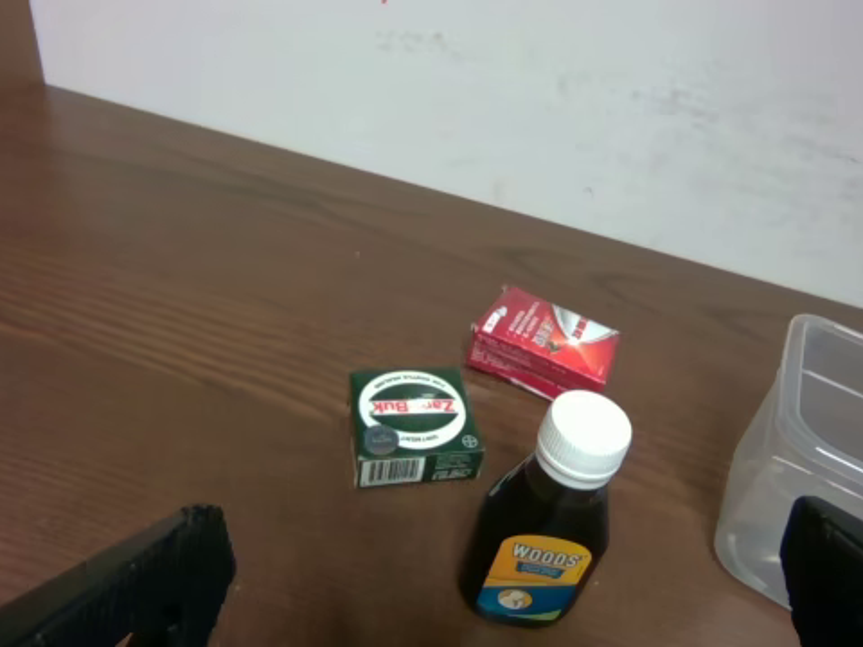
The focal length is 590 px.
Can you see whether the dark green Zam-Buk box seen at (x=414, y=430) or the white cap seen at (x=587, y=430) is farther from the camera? the dark green Zam-Buk box
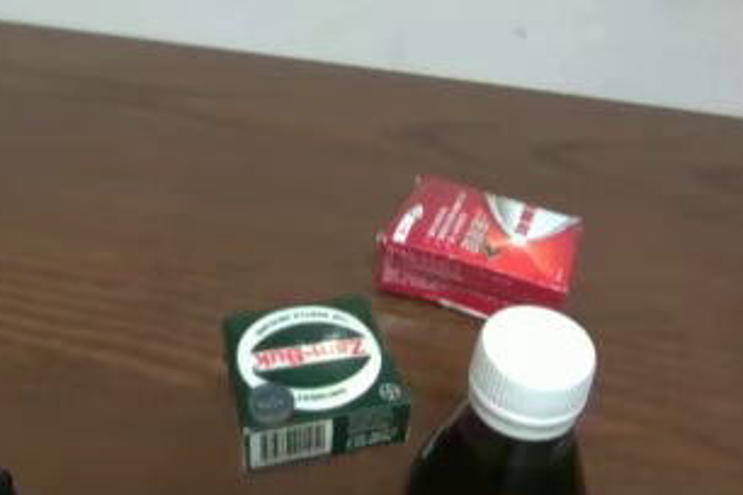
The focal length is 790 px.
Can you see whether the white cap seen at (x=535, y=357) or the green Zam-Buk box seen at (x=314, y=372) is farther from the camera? the green Zam-Buk box
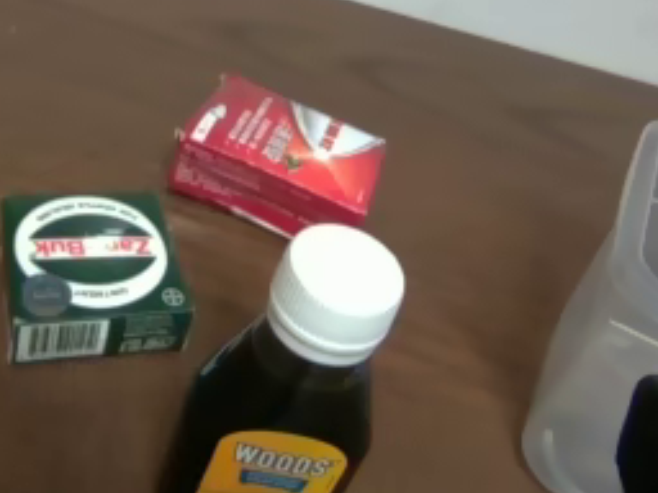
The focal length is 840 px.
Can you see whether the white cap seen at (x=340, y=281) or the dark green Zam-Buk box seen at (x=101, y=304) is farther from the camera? the dark green Zam-Buk box
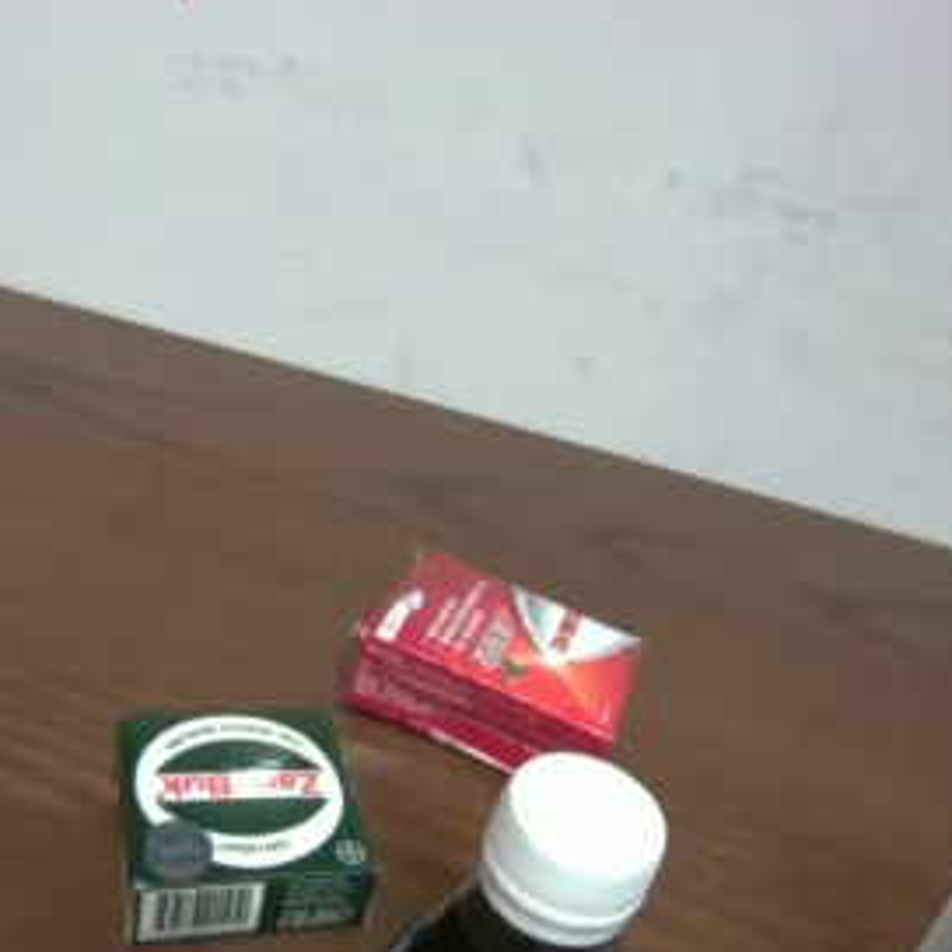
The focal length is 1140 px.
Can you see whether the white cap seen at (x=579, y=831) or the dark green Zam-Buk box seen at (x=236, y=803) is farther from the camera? the dark green Zam-Buk box
